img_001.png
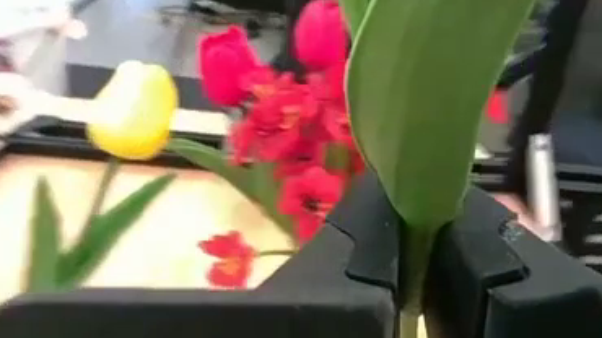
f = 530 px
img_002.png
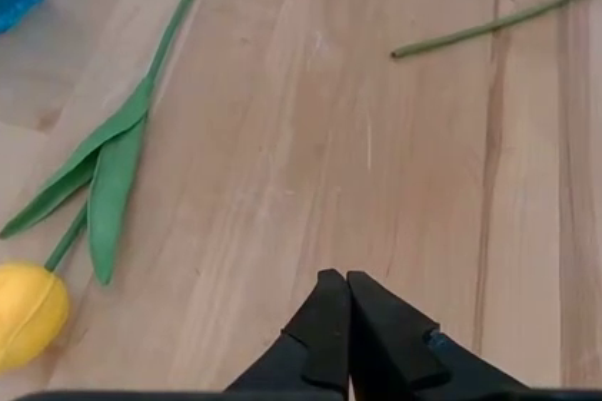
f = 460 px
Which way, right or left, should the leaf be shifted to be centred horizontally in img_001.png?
left
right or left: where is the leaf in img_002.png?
left
